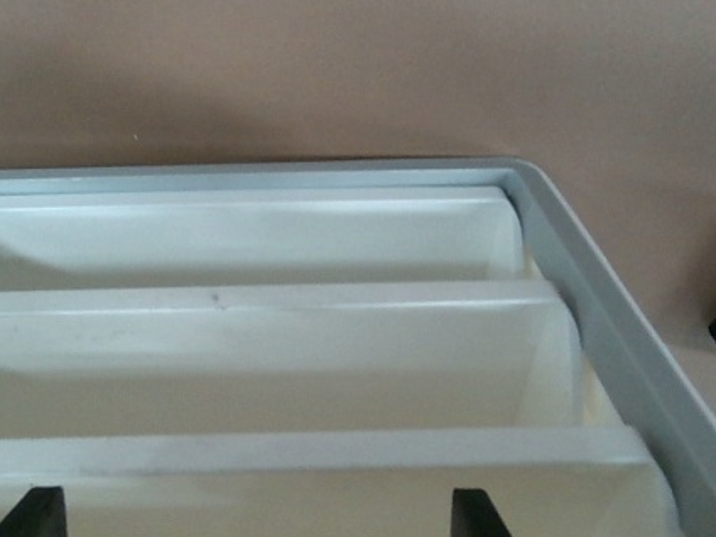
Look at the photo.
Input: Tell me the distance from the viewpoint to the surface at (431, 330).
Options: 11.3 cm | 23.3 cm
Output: 23.3 cm
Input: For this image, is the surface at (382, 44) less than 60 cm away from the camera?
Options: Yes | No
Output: Yes
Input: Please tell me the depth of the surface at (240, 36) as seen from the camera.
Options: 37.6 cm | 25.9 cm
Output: 25.9 cm
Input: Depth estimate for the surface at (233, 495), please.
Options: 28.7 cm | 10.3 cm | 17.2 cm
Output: 17.2 cm
